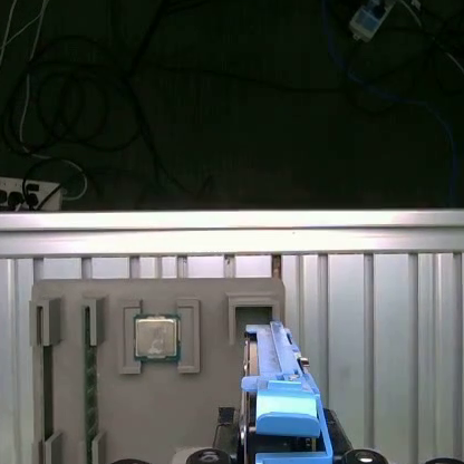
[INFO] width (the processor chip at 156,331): 3.4 centimetres
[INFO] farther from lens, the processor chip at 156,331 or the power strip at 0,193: The power strip
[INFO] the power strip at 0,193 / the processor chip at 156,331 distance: 103.9 centimetres
